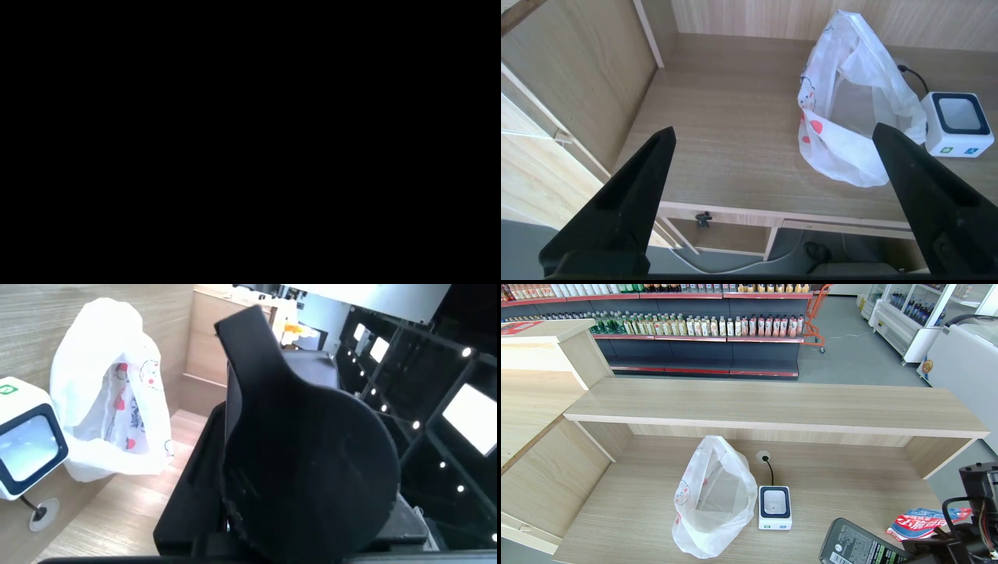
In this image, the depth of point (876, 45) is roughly 50 centimeters.
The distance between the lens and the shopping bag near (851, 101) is 54 centimeters.
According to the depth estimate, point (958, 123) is 44 centimeters from the camera.
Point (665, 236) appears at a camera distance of 83 centimeters.
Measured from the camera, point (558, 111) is 35 centimeters away.
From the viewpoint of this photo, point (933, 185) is 9 centimeters away.
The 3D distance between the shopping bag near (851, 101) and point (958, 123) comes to 18 centimeters.
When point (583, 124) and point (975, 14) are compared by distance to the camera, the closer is point (583, 124).
